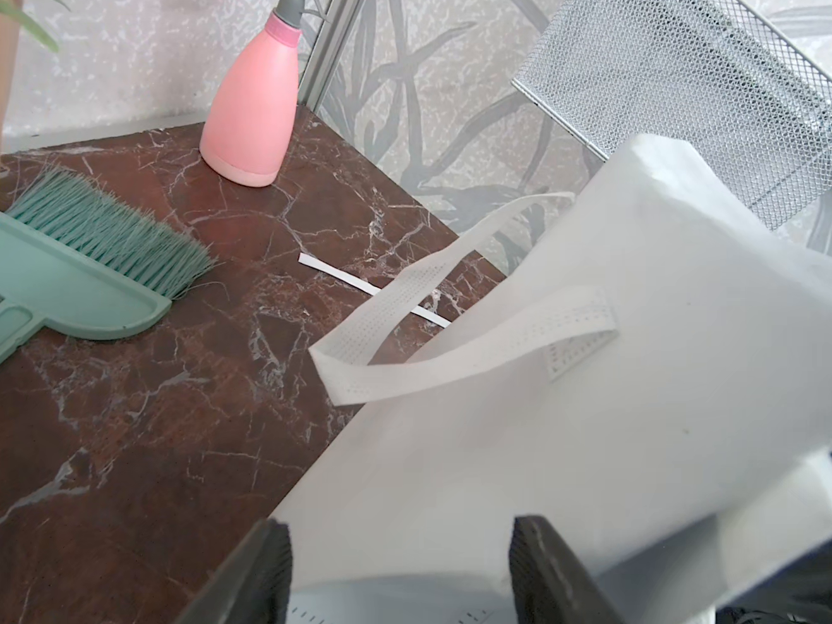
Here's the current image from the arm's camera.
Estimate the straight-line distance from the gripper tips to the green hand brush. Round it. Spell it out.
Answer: thirty centimetres
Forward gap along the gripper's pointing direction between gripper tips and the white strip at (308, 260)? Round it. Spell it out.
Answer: thirty-four centimetres
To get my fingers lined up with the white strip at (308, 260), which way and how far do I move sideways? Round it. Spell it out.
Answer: left by nine centimetres
